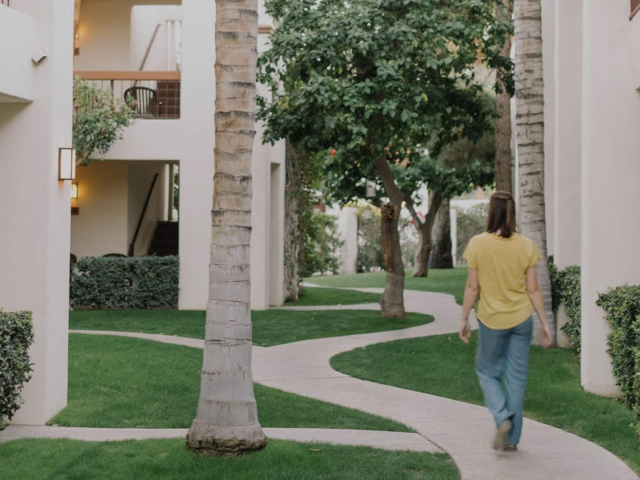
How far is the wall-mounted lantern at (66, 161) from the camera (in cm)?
779.7
